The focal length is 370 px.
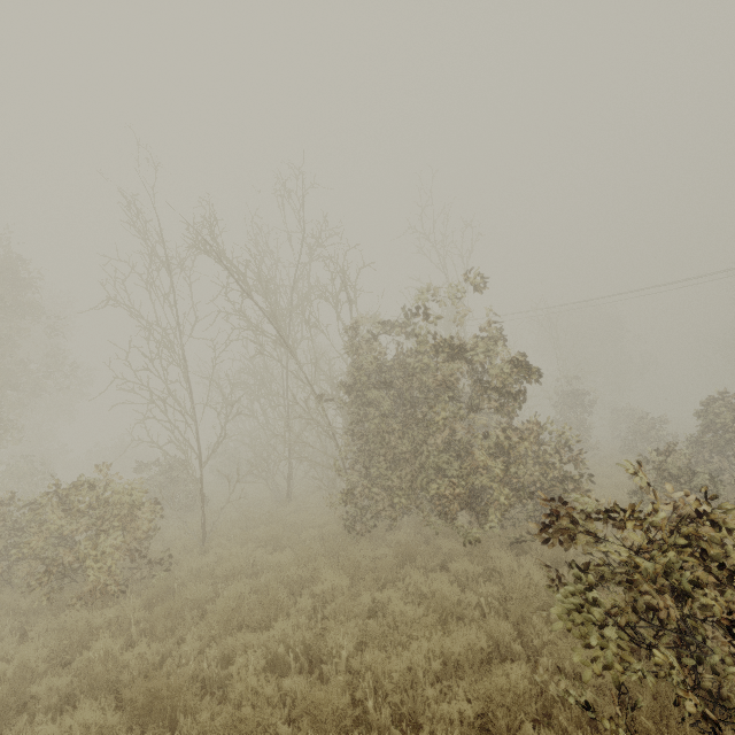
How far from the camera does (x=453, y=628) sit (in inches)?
208

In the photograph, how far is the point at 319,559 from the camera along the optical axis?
25.6 ft

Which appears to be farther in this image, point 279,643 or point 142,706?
point 279,643

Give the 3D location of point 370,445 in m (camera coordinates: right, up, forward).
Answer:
(0.07, -1.97, 9.36)

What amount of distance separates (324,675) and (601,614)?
375cm

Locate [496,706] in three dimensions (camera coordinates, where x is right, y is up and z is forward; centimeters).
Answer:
(146, -382, 414)

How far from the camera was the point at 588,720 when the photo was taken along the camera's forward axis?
3.83m

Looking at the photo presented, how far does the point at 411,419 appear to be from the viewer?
8.55 meters

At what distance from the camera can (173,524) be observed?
45.0ft

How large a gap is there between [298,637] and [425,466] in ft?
13.7

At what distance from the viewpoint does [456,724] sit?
12.8 ft

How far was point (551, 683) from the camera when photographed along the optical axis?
3.95 metres

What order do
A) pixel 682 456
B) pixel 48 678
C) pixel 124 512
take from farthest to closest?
pixel 682 456 → pixel 124 512 → pixel 48 678

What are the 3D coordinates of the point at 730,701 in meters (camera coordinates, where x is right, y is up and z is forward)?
(2.81, -2.58, 2.84)

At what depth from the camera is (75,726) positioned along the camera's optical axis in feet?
12.8

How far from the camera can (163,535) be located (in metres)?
12.2

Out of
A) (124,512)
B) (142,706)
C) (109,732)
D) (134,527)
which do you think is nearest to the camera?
(109,732)

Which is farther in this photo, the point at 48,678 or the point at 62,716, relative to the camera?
the point at 48,678

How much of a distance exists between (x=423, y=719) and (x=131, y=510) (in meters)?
7.43

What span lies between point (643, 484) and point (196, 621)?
7.32m

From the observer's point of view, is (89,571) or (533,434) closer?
(89,571)

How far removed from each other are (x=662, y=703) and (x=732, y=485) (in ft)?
39.0
